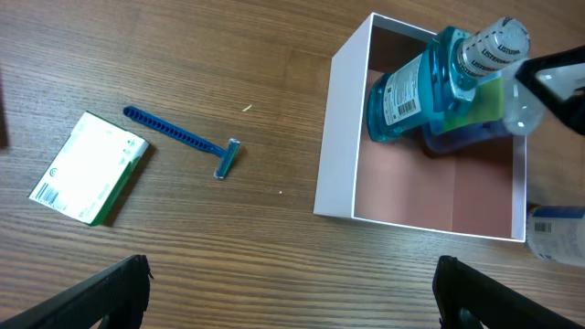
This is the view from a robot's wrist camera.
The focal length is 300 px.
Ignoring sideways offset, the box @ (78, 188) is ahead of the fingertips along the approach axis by 14.5 cm.
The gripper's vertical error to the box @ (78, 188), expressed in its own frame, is 5.6 cm down.
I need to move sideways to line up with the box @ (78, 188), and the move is 18.2 cm to the left.
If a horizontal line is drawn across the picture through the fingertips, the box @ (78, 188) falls above it.
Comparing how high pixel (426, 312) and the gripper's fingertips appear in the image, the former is lower.
